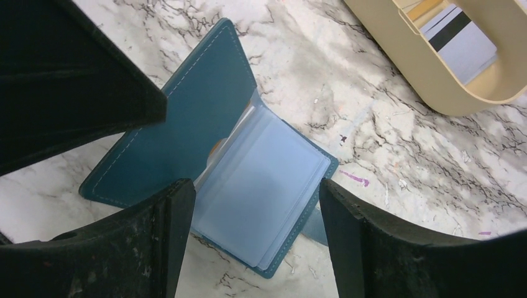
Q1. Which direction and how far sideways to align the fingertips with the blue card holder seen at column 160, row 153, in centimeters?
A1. Left: 4.6 cm

